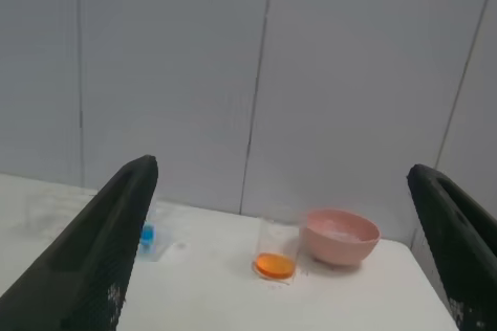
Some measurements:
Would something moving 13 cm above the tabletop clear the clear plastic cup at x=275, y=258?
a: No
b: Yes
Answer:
b
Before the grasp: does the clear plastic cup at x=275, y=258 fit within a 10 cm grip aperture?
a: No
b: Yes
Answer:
b
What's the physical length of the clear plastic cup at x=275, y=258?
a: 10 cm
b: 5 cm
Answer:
a
